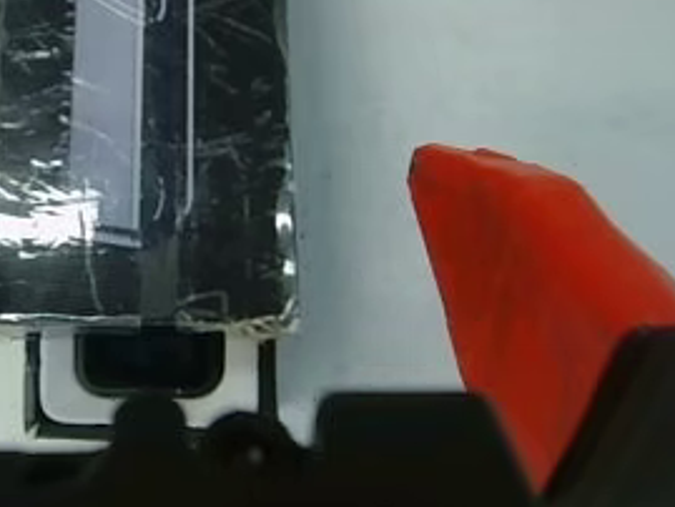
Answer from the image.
**Question:** is the spot at column 603, row 490 further away than 120 millimeters from cam
**Answer:** No.

**Question:** Range to the spot at column 36, row 154?
**Answer:** ~129 millimeters.

**Question:** Kindly provide the distance between the spot at column 648, row 289 and the spot at column 252, row 254.
**Answer:** ~62 millimeters.

**Question:** camera to the spot at column 116, row 382 distance pls
**Answer:** ~143 millimeters.

**Question:** Say the depth of the spot at column 648, row 289.
**Answer:** ~88 millimeters.

**Question:** Distance, the spot at column 36, row 154 to the spot at column 66, row 420?
**Answer:** ~53 millimeters.

**Question:** Please verify whether the lens is less than 100 millimeters from the spot at column 252, row 254.
**Answer:** No.

**Question:** Camera distance of the spot at column 26, row 427?
**Answer:** ~160 millimeters.

